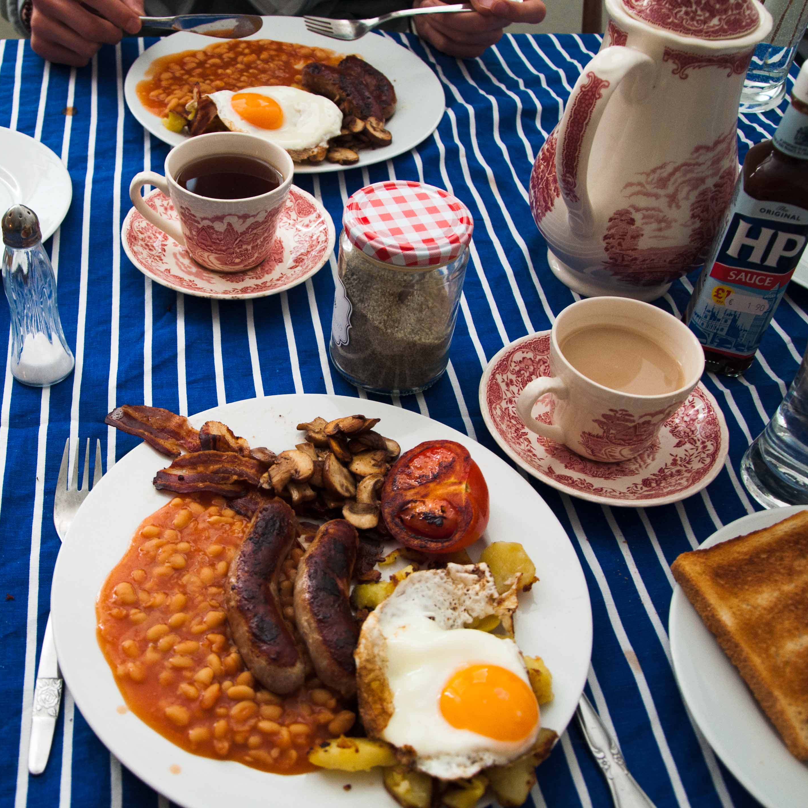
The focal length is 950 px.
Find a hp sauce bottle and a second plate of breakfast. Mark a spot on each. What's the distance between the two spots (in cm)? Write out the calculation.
Hp sauce bottle: pixel (770, 219), depth ~ 50.5 cm
Second plate of breakfast: pixel (289, 93), depth ~ 72.3 cm
Offset across the image ~ 29.0 cm
Depth offset = 72.3 - 50.5 = 21.8 cm
Total distance = sqrt(offset across the image**2 + depth offset**2) = sqrt(29.0**2 + 21.8**2) = 36.3 cm
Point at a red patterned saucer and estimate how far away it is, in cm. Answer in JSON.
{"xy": [593, 477], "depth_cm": 51.0}
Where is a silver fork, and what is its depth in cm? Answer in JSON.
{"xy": [49, 655], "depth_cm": 44.2}
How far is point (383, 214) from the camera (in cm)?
50.6
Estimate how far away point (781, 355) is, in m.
0.601
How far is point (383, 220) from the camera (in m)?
0.502
